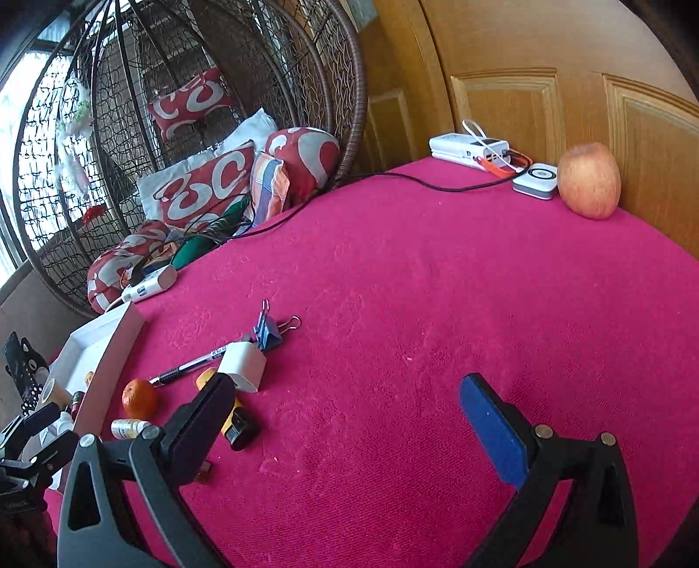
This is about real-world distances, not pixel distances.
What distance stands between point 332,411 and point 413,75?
610 millimetres

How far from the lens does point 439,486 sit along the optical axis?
0.102m

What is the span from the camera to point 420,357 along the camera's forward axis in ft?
0.538

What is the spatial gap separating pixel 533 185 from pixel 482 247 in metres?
0.140

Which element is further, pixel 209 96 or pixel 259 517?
pixel 209 96

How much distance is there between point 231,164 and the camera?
29.11 inches

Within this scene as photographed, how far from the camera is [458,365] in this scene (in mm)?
151

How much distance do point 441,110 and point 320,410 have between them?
556 mm

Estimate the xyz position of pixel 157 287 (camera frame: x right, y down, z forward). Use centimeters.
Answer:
(-31.3, -1.3, 36.5)

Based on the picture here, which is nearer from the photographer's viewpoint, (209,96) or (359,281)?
(359,281)

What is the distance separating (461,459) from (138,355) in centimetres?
36.6

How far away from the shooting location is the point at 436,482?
0.342 ft

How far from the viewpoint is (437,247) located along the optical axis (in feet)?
0.799

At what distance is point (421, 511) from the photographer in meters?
0.095

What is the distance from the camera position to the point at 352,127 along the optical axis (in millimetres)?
430

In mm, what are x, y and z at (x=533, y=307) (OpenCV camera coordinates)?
(133, 9, 158)

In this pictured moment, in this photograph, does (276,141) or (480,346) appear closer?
(480,346)
